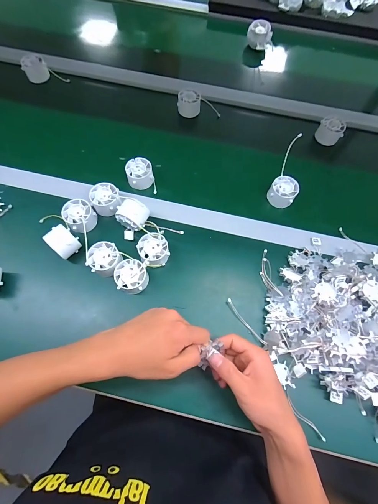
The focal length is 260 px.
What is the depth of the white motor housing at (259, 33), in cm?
67.2
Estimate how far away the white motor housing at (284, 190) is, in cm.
49.5
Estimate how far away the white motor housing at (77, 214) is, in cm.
45.7
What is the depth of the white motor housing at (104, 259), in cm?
43.0
